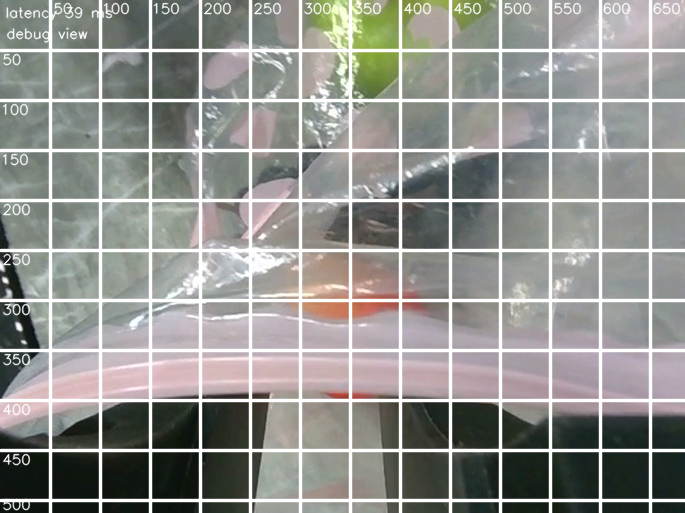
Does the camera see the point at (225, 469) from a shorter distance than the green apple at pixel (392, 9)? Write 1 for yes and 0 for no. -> 1
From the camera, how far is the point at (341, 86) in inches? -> 8.0
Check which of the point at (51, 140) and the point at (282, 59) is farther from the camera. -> point at (51, 140)
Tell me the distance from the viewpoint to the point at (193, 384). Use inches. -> 3.7
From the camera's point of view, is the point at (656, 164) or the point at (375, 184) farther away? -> point at (656, 164)
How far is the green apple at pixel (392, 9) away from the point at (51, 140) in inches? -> 9.7
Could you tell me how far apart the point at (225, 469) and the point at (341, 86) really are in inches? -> 6.0
